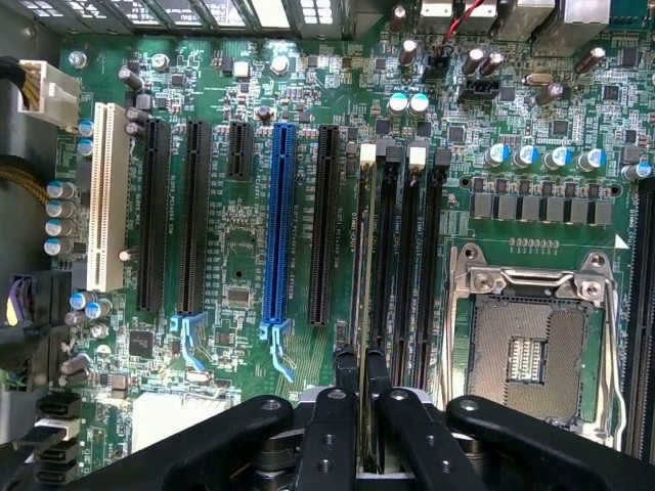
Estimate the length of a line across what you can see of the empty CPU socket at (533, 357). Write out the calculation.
Real size ≈ 4.8 cm
Endpoints: (471, 351), (578, 362)
Apparent size = √((578 − 471)² + (362 − 351)²) = 108 px
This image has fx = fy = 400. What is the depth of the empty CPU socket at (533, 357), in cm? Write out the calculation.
Distance from the camera = focal length × real size / apparent size = 400 × 4.8 / 108 = 17.8 cm
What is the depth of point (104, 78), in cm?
19.5
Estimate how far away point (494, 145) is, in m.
0.175
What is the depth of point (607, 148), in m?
0.179
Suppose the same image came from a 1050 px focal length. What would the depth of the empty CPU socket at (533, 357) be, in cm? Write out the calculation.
Distance from the camera = focal length × real size / apparent size = 1050 × 4.8 / 108 = 46.7 cm
